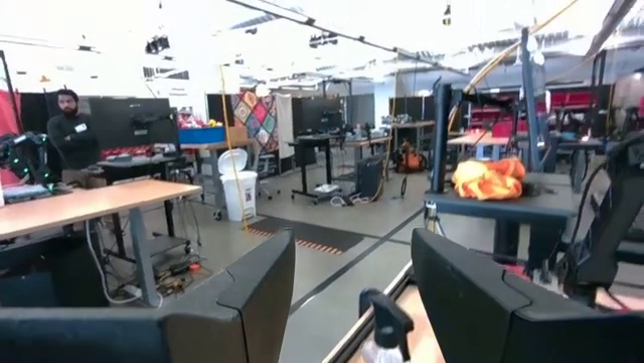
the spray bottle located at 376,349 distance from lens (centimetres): 41.3
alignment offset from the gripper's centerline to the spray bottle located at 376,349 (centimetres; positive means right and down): 5.5, 28.2
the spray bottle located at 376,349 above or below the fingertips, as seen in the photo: below
